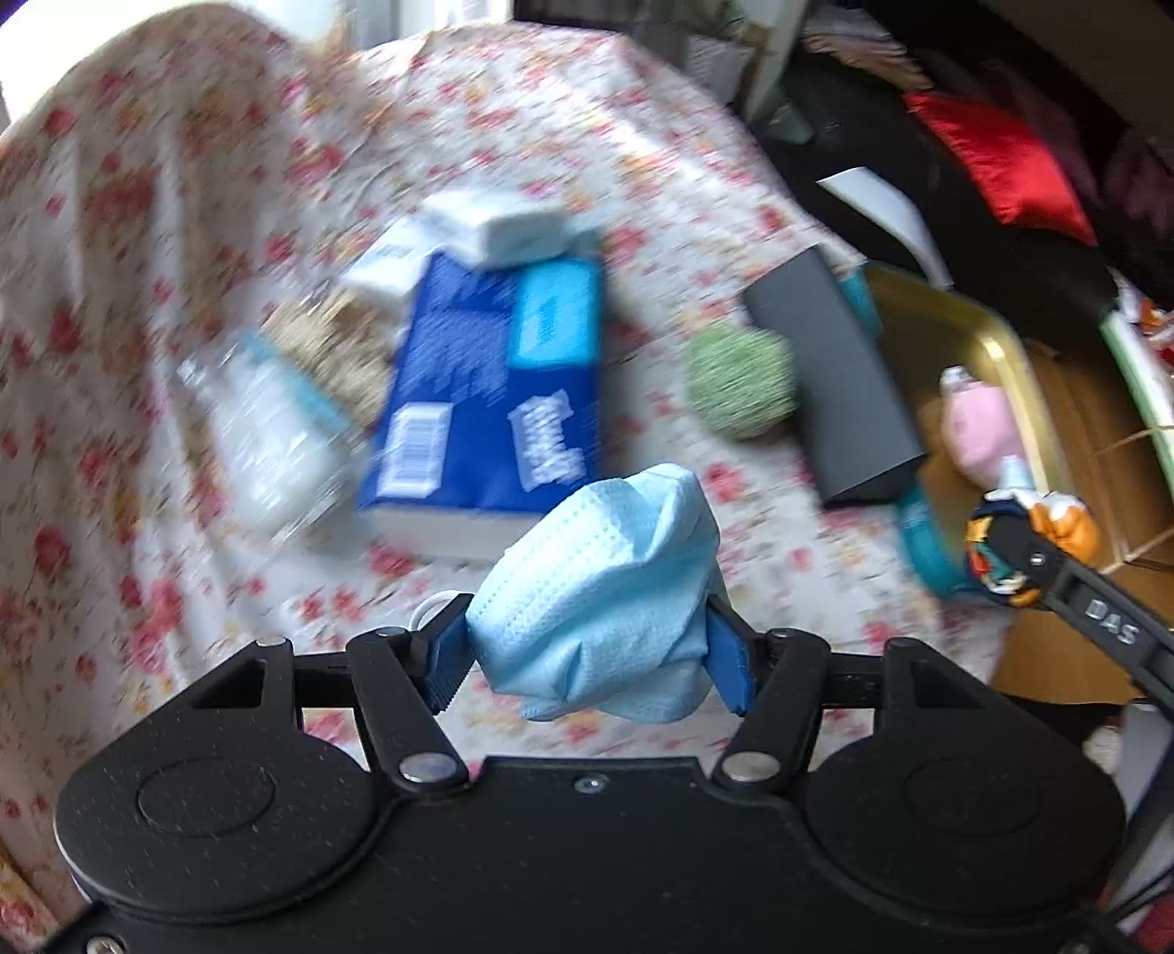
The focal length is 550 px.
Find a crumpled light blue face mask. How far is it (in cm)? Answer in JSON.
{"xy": [602, 588], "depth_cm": 11.3}
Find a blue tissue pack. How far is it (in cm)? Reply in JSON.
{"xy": [500, 382], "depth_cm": 22.1}
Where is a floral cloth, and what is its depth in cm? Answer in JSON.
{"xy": [221, 221], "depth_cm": 26.9}
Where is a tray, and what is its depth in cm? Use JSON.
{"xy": [1006, 353], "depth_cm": 40.6}
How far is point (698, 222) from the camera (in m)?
0.39
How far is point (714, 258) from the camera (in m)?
0.37
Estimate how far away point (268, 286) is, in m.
0.30
